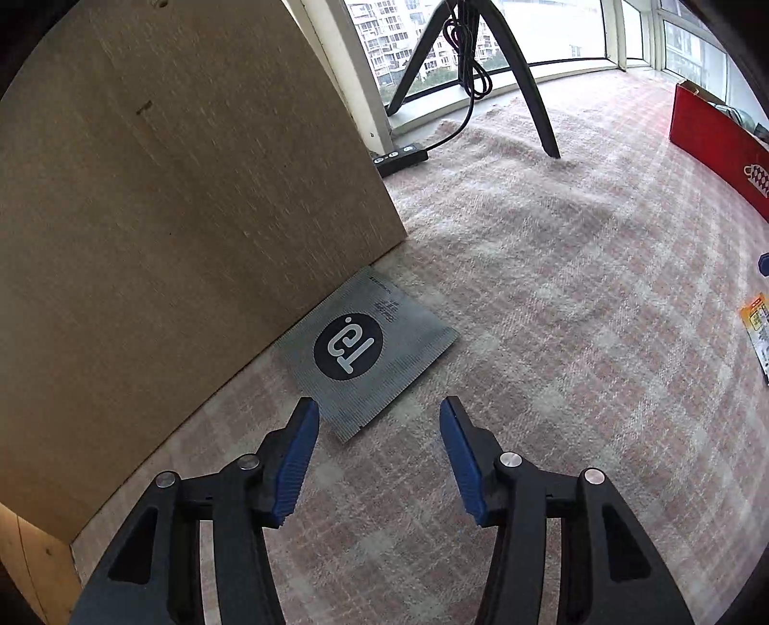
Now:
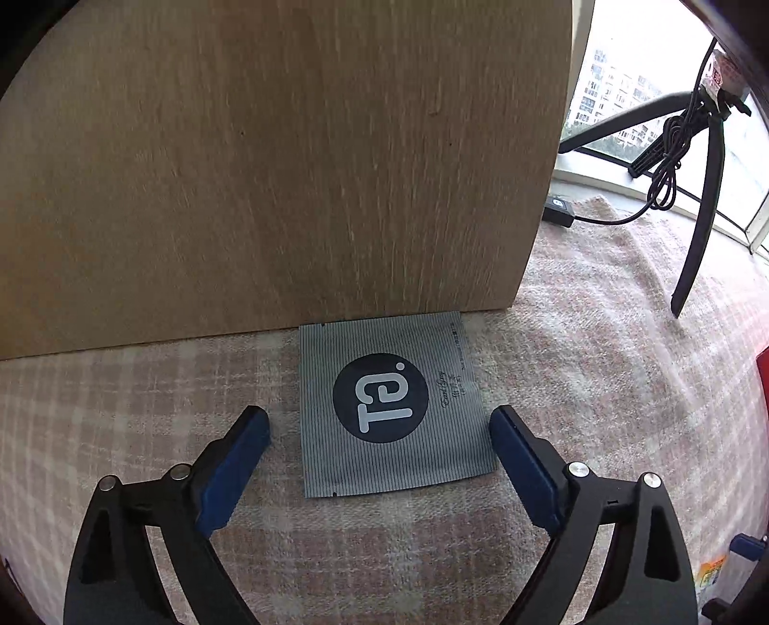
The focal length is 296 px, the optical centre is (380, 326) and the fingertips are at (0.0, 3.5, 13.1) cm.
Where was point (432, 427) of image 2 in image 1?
[393, 338]
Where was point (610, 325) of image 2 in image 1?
[493, 198]
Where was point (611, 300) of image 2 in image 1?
[488, 182]
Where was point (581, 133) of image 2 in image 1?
[397, 88]
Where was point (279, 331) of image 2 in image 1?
[266, 349]
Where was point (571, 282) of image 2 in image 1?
[448, 192]
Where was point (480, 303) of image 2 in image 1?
[380, 250]
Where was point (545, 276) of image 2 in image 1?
[425, 201]
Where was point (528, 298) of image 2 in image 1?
[418, 223]
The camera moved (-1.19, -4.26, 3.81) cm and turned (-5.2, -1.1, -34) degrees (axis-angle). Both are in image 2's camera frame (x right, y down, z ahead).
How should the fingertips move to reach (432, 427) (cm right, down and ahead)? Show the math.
In image 1: (393, 338)
Lens distortion: small
Without the rotation = (393, 338) rotated by (5.2, 1.1, 34) degrees = (397, 320)
Parallax in y = 320 - 427 = -107 px
Pixels from centre = 320 - 326 = -6 px
Depth = (focal length * move down - pixels from centre * move ahead) / parallax = (296 * (-4.26) - (-6) * 3.81) / (-107) = (-1260.96 - (-22.86)) / (-107) = -1238.1 / (-107) = 11.6 cm
Right of the camera: about 2.1 cm
Down from the camera: about 4.2 cm
Offset = (right, down, depth) - fingertips = (2.1, 4.2, 11.6) - (0.0, 3.5, 13.1) = (2.1, 0.7, -1.5) cm
Would the fingertips close on that exact spot? maybe
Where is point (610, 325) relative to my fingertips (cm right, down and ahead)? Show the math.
In image 1: (493, 198)
Lens distortion: too large to triangulate
Depth by eye: about 13.8 cm
Right of the camera: about 13.8 cm
Down from the camera: about 0.0 cm
Offset = (right, down, depth) - fingertips = (13.8, 0.0, 13.8) - (0.0, 3.5, 13.1) = (13.8, -3.5, 0.7) cm
Would the fingertips close on that exact spot? no
